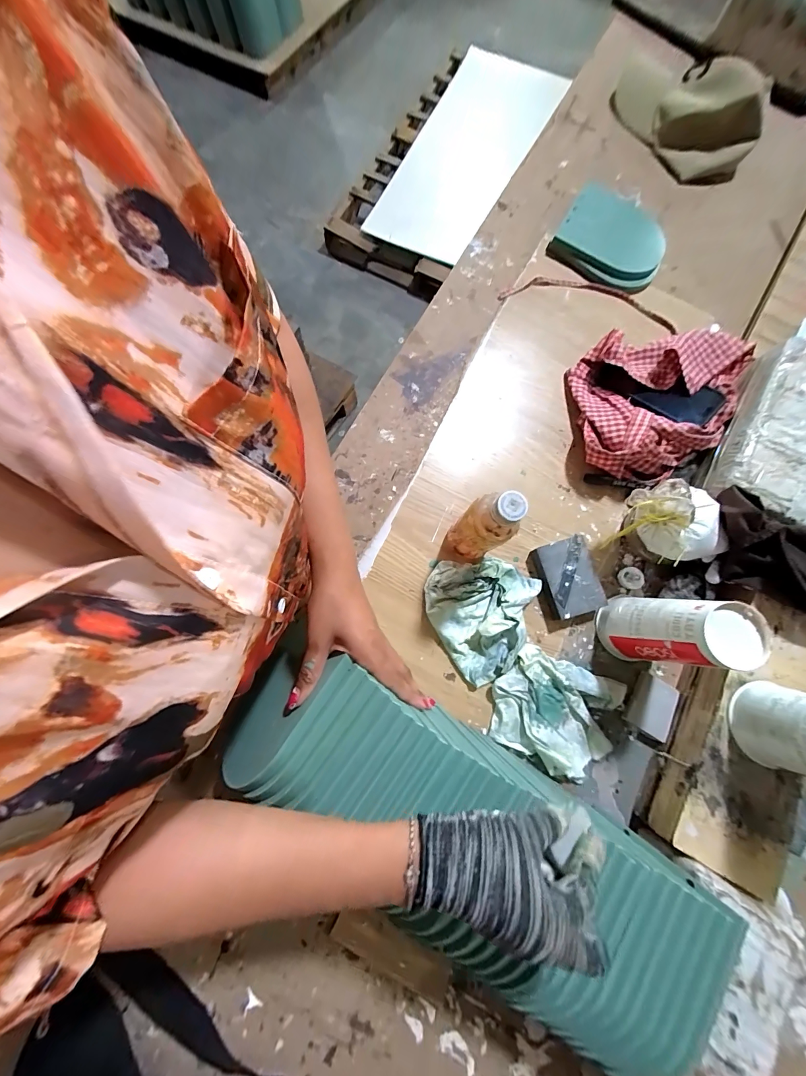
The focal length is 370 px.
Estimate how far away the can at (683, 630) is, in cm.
41.3
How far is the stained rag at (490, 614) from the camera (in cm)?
46.5
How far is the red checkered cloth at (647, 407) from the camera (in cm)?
52.5
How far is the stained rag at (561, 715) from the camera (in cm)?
44.9
